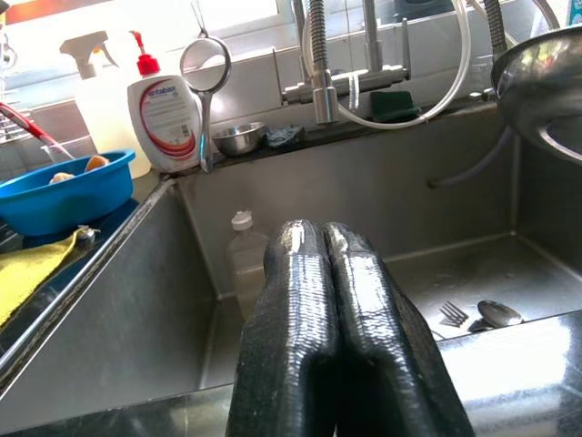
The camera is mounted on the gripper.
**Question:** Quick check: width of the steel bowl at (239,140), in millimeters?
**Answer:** 76 mm

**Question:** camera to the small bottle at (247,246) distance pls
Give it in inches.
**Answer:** 20.2 in

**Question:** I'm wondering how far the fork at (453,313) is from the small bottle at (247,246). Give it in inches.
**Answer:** 11.7 in

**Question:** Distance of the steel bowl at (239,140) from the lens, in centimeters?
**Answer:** 52.6 cm

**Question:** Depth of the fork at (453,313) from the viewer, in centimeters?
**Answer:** 48.9 cm

